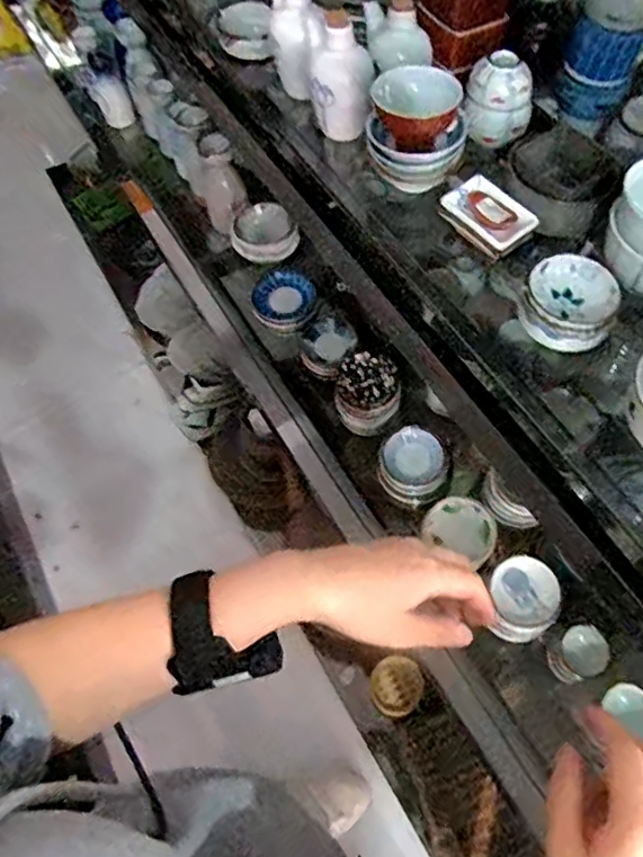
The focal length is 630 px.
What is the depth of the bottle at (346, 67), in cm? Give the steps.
Endpoints: (342, 8), (342, 142)
Physical span ~ 14.5 cm
Apparent span = 142 - 8 = 134 px
Distance from the camera = focal length * physical span / apparent span = 630 * 14.5 / 134 = 68.2 cm
